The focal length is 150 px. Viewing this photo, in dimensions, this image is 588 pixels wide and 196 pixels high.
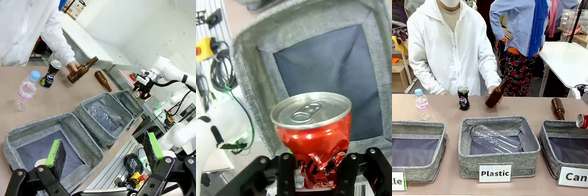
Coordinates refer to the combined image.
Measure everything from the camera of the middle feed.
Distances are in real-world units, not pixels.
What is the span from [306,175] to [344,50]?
192 millimetres

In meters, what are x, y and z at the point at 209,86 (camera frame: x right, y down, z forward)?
(-0.337, -0.046, 0.531)

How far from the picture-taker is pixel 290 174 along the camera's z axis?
8.7cm

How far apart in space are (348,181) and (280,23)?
227mm

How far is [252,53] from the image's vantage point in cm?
24.5

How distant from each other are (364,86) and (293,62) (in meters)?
0.13

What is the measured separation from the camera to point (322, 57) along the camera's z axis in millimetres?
235

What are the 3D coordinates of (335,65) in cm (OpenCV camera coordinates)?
(6.7, -5.4, 23.1)

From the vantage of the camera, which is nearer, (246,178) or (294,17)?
(246,178)

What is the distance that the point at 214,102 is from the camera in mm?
506

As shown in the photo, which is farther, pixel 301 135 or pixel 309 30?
pixel 309 30

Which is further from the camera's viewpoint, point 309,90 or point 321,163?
point 309,90

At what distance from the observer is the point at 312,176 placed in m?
0.10

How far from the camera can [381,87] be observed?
0.693 feet

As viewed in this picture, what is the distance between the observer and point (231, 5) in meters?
0.27

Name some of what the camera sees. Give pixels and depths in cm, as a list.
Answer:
- crushed red can (314, 130): 9.8 cm
- grey basket (252, 81): 22.9 cm

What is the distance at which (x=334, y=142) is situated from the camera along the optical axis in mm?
99

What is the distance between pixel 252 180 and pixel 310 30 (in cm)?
22.1
